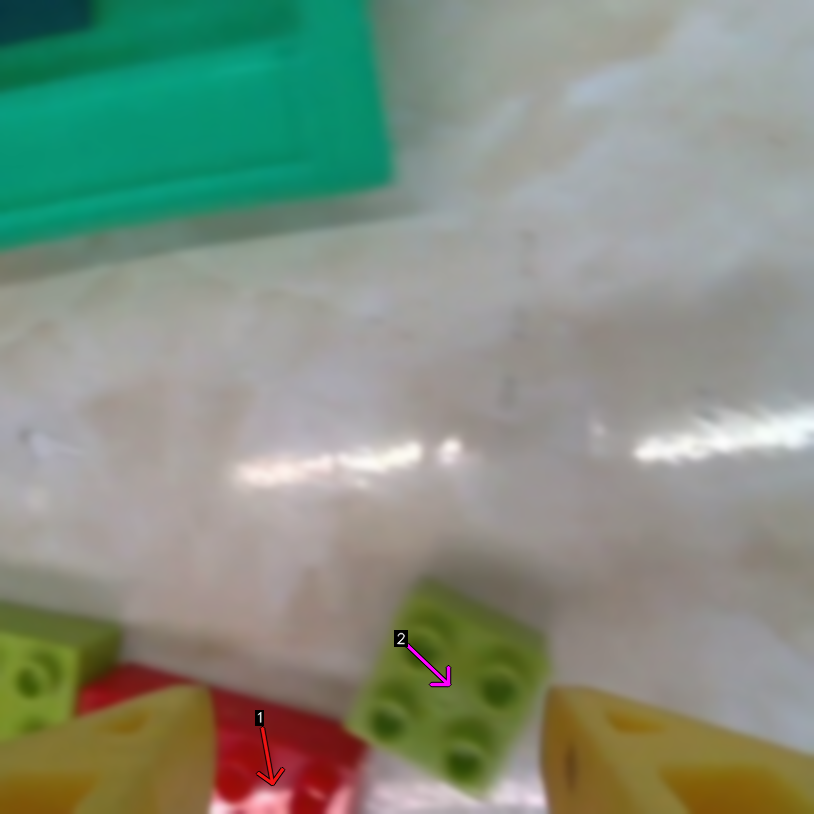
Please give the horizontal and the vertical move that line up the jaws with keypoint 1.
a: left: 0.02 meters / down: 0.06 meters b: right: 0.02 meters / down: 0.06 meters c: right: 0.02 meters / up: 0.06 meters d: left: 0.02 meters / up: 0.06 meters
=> a: left: 0.02 meters / down: 0.06 meters
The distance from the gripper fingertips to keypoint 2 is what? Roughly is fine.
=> 0.05 meters
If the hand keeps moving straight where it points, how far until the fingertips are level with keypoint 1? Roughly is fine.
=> 0.04 meters
